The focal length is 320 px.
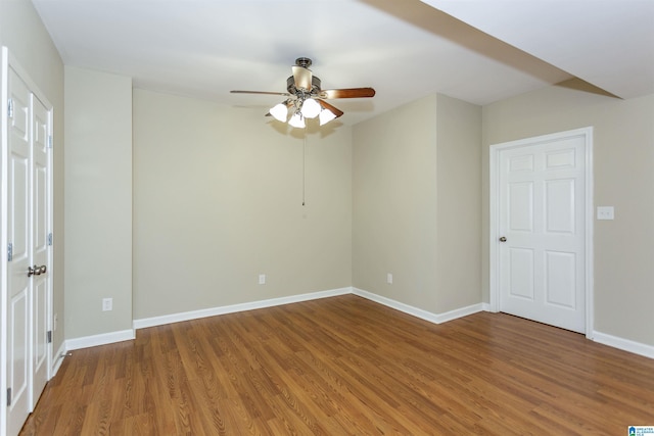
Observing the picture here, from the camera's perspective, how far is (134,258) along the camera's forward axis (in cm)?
365

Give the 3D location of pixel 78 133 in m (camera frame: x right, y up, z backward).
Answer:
(-2.37, 0.81, -3.07)

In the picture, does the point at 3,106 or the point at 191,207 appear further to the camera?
the point at 191,207

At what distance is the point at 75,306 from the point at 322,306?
2.77 m

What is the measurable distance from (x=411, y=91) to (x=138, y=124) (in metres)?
3.15

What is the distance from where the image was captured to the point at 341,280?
5.19 meters

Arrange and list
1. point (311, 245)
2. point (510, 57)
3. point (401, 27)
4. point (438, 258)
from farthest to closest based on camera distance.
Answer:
point (311, 245) > point (438, 258) > point (510, 57) > point (401, 27)

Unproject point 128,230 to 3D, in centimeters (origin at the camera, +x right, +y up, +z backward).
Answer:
(-202, -12, -328)

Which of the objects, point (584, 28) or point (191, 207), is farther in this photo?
point (191, 207)

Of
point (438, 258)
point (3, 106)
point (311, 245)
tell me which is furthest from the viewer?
point (311, 245)

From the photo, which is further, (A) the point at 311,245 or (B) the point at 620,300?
(A) the point at 311,245

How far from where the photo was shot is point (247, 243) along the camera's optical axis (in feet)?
14.3

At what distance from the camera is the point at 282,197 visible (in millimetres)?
4613

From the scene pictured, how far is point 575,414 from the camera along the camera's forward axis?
2092 mm

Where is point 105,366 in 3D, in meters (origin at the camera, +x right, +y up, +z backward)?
(-1.90, -1.27, -2.77)

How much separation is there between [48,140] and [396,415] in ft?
10.8

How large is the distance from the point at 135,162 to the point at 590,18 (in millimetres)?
4106

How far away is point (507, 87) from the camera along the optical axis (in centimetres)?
361

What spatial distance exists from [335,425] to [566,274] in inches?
121

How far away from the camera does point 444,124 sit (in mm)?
3863

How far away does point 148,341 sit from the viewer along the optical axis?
3.30 m

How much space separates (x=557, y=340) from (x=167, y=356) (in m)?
3.81

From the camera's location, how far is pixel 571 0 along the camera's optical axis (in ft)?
5.30
